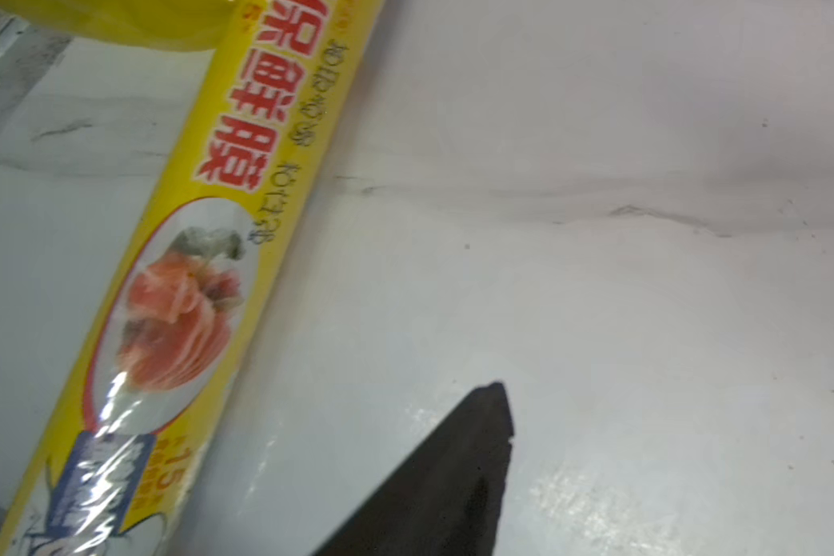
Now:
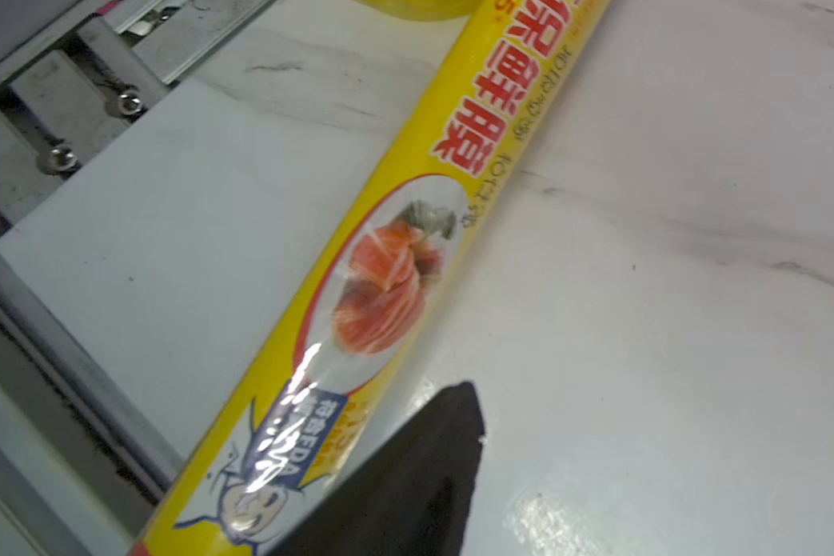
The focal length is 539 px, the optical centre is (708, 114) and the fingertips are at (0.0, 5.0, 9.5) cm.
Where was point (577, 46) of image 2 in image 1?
[356, 37]
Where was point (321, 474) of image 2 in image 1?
[148, 515]
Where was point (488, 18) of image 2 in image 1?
[238, 29]
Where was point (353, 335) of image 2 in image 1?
[144, 374]
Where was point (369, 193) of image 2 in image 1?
[140, 231]
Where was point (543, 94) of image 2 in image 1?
[319, 94]
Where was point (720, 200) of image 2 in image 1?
[546, 162]
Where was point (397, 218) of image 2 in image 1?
[169, 249]
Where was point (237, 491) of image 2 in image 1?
[46, 550]
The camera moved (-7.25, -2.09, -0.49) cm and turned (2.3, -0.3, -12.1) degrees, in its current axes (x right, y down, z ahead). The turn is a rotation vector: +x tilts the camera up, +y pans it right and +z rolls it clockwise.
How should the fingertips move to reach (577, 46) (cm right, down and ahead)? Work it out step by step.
Match in image 1: (356, 37)
Lens distortion: small
Corrected for the turn = (356, 37) rotated by (-2.3, 0.3, 12.1) degrees = (384, -12)
Disparity in x = 384 - 577 = -193 px
Pixels from centre = 384 - 708 = -324 px
Depth = (focal length · move right - pixels from centre · move ahead) / disparity = (539 · (-7.25) - (-324) · (-0.49)) / (-193) = (-3907.75 - 158.76) / (-193) = -4066.51 / (-193) = 21.1 cm
Right of the camera ≈ -5.1 cm
Down from the camera ≈ -2.5 cm
Offset = (right, down, depth) - fingertips = (-5.1, -2.5, 21.1) - (0.0, 5.0, 9.5) = (-5.1, -7.5, 11.6) cm
Would the fingertips close on that exact spot? no
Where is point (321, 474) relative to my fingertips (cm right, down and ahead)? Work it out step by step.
Match in image 1: (148, 515)
Lens distortion: small
Corrected for the turn = (148, 515) rotated by (-2.3, 0.3, 12.1) degrees = (64, 416)
Disparity in x = 64 - 321 = -257 px
Pixels from centre = 64 - 708 = -644 px
Depth = (focal length · move right - pixels from centre · move ahead) / disparity = (539 · (-7.25) - (-644) · (-0.49)) / (-257) = (-3907.75 - 315.56) / (-257) = -4223.31 / (-257) = 16.4 cm
Right of the camera ≈ -11.8 cm
Down from the camera ≈ 10.3 cm
Offset = (right, down, depth) - fingertips = (-11.8, 10.3, 16.4) - (0.0, 5.0, 9.5) = (-11.8, 5.3, 6.9) cm
Would the fingertips close on that exact spot? no
